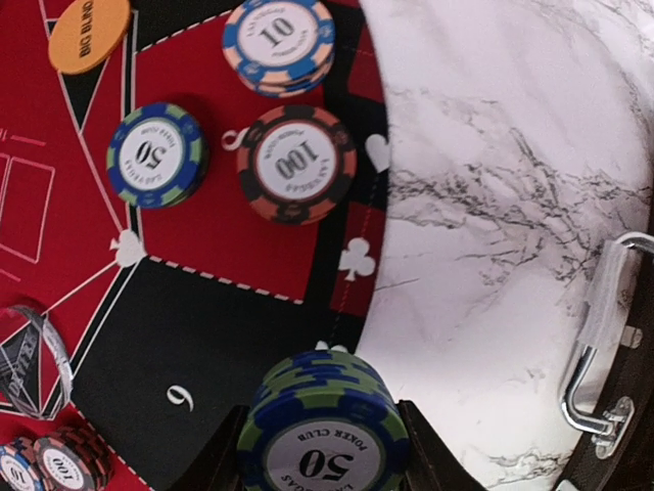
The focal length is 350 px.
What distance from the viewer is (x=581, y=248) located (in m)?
0.140

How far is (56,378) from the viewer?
0.130 meters

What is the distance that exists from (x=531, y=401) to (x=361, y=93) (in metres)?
0.166

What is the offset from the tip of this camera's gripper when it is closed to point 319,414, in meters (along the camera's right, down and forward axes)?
(-0.001, -0.017, -0.027)

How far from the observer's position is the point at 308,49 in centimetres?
11.0

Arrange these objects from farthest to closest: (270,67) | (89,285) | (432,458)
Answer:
(89,285) > (270,67) > (432,458)

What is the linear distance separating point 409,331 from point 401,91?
0.099 m

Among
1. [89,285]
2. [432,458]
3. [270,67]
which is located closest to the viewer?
[432,458]

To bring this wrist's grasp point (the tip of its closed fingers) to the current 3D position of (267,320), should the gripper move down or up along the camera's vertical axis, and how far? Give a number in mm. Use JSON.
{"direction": "up", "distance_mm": 22}

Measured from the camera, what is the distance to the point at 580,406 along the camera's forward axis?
143 millimetres

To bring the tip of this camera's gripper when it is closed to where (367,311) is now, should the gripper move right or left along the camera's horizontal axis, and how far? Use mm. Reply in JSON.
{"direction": "right", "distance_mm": 18}

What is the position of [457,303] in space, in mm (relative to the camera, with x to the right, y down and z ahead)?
(58, 25, 139)

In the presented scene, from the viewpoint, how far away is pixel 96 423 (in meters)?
0.136

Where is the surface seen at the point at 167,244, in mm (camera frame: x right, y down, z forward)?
(-61, 1, 133)

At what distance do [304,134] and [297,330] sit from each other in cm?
7.4

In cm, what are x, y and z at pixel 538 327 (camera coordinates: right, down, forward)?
(10.3, 4.0, 14.1)

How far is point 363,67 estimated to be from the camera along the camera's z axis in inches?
5.15

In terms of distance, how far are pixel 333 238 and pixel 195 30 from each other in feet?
0.356

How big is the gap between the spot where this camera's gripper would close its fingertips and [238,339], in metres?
0.055

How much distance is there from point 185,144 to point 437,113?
0.101m

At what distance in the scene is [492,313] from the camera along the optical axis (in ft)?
0.458

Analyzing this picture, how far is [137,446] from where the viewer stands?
137mm

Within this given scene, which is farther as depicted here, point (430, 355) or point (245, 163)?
point (430, 355)

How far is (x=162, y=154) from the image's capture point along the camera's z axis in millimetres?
117

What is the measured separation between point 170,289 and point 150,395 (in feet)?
0.168

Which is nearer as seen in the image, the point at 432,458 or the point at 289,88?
the point at 432,458
